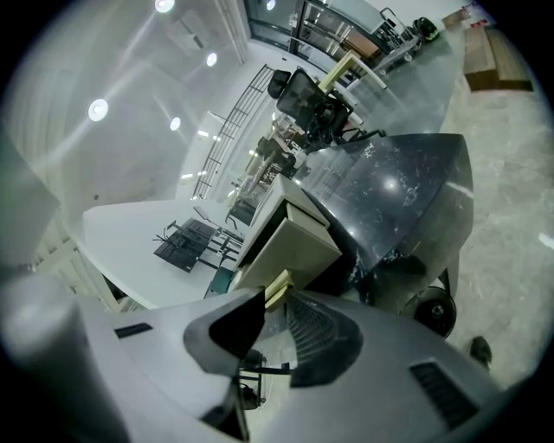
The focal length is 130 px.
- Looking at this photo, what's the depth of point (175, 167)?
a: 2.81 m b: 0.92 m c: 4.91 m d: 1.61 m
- c
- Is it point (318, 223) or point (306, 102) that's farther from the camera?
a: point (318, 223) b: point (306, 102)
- b
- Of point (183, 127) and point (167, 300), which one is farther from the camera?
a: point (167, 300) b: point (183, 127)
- b
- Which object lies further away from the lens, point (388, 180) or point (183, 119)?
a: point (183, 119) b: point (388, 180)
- a
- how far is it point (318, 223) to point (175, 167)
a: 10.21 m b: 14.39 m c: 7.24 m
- c
